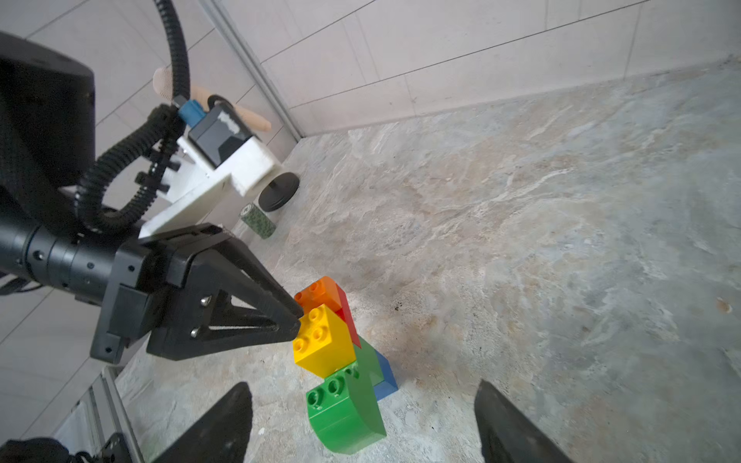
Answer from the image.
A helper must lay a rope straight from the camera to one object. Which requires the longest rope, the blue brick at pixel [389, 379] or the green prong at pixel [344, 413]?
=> the blue brick
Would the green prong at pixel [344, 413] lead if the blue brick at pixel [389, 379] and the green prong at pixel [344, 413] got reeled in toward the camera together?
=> yes
